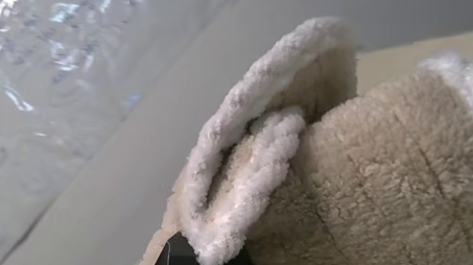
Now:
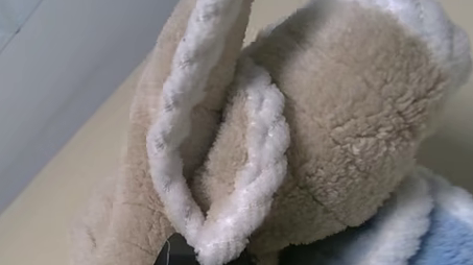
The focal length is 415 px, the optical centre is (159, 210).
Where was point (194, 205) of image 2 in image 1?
moved
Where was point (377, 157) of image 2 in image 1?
moved
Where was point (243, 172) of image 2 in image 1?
moved
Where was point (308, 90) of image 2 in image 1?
moved
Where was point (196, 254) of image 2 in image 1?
moved
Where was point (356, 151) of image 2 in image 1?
moved
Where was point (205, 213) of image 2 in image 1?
moved
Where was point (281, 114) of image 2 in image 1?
moved
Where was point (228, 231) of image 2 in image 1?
moved
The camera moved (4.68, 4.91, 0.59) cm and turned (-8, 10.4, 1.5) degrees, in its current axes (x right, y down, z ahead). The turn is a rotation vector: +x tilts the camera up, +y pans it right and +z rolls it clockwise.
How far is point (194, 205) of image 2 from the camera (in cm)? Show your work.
In image 1: it moved, so can't triangulate
Depth by eye ≈ 11.8 cm
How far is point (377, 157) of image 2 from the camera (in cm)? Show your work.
In image 1: it moved, so can't triangulate
Depth by eye ≈ 11.2 cm
